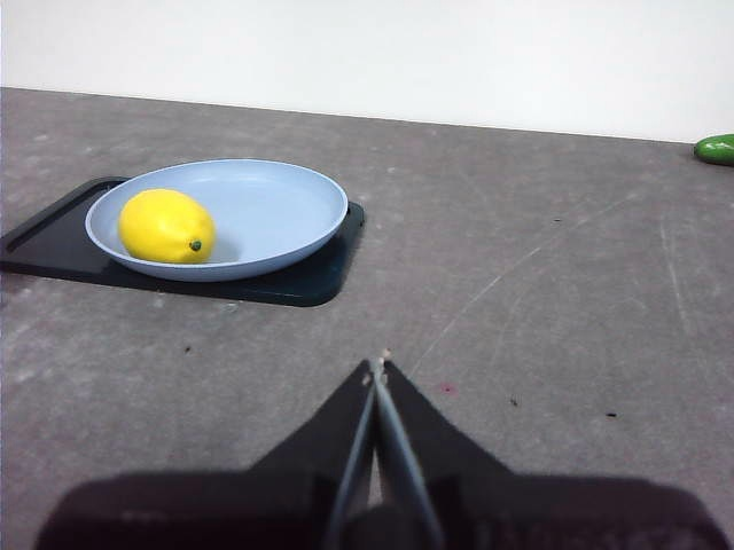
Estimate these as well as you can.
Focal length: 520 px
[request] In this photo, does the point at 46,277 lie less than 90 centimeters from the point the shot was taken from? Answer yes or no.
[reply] Yes.
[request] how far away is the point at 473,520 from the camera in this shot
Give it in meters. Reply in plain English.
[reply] The point at 473,520 appears at a camera distance of 0.052 meters.
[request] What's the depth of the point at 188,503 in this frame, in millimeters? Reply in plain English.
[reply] In camera coordinates, the point at 188,503 has a depth of 54 millimeters.
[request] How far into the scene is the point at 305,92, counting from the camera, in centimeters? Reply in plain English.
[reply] The distance from the camera to the point at 305,92 is 74.0 centimeters.
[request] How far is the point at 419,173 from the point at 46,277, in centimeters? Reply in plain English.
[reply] The straight-line distance between the point at 419,173 and the point at 46,277 is 36.6 centimeters.
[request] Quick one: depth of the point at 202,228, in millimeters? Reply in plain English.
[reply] Along the camera's viewing axis, the point at 202,228 is 352 millimeters out.
